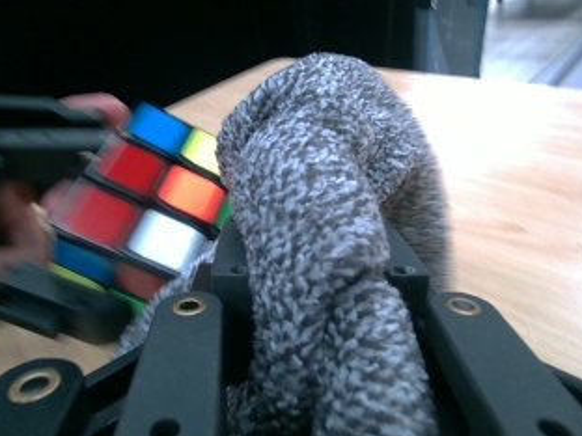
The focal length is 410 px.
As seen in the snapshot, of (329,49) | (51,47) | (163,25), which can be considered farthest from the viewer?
(329,49)

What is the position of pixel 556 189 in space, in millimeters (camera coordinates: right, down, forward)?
(191, -21, 301)

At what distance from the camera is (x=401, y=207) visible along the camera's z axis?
0.111 metres

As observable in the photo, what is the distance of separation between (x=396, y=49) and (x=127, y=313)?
1453mm

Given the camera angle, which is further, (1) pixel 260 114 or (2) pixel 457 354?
(1) pixel 260 114

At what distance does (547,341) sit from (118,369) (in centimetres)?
21.2

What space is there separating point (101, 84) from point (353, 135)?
105.5 cm

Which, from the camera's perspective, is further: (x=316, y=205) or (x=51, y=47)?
(x=51, y=47)

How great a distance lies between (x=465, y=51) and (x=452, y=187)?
5.501 feet

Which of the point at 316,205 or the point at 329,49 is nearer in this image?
the point at 316,205

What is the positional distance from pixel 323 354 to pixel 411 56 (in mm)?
1523

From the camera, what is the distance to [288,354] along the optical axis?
6.9 centimetres

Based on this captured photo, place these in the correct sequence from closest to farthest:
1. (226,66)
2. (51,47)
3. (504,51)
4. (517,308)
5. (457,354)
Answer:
(457,354), (517,308), (51,47), (226,66), (504,51)

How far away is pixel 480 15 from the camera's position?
5.379ft

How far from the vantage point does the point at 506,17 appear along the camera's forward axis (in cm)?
288.4

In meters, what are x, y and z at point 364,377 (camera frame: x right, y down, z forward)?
(0.011, 0.024, 0.061)

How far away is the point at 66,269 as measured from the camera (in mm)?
123

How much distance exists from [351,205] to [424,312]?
0.025 m

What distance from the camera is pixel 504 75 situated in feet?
6.702

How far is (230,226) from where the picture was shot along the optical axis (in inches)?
3.67

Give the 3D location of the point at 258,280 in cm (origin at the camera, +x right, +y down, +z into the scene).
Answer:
(-0.6, 1.1, 7.4)

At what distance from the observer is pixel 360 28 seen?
4.479 feet

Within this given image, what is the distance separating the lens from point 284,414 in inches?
2.76
